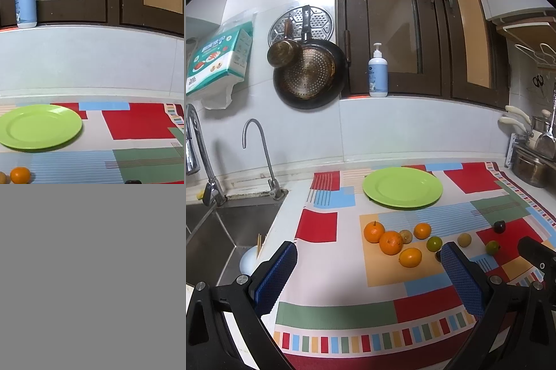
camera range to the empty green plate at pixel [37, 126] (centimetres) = 46.6
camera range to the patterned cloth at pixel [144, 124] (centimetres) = 52.0
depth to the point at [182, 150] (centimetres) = 41.8
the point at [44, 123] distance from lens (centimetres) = 47.9
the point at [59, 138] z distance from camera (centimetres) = 41.0
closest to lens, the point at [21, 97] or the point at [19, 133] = point at [19, 133]
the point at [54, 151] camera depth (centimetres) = 37.8
